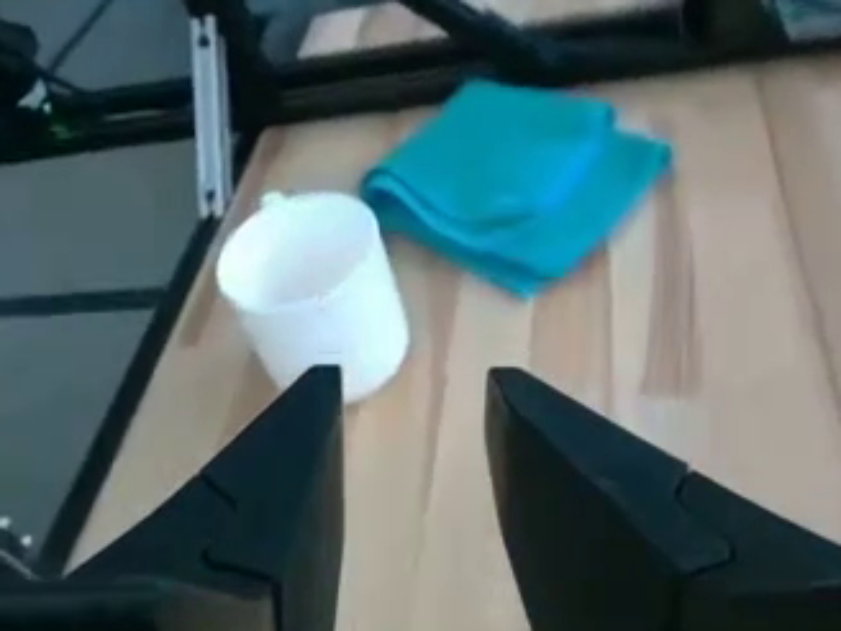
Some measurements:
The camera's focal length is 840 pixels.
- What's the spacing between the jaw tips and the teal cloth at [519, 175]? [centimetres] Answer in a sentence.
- The teal cloth at [519, 175] sits 45.0 centimeters from the gripper's fingertips.
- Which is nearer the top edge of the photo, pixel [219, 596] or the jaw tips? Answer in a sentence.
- The jaw tips are closer to the top edge than pixel [219, 596].
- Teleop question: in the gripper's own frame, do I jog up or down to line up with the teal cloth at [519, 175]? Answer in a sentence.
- To aim directly at the teal cloth at [519, 175], the end effector must shift, in its own frame, down.
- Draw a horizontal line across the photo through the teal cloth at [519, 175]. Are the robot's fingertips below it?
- Yes.
